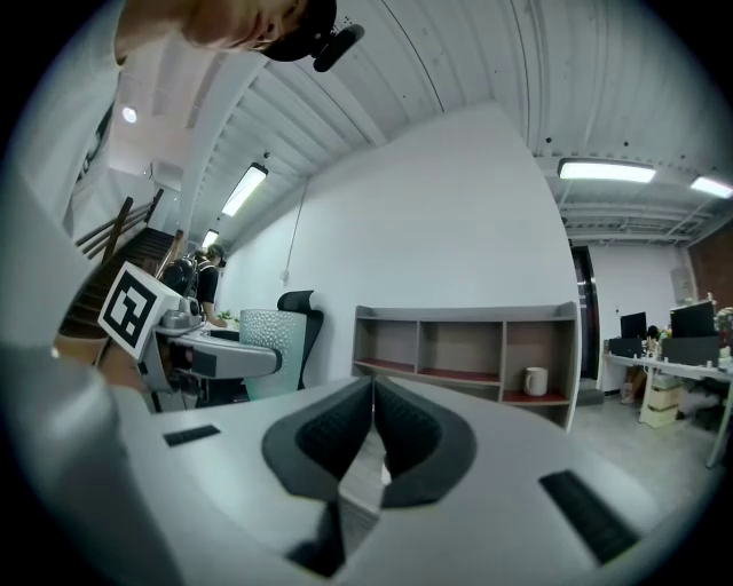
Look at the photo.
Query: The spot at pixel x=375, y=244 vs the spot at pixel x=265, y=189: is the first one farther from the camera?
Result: no
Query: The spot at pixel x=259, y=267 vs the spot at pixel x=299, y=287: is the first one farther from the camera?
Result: yes
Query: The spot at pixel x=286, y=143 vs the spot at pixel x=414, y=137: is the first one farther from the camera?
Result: yes
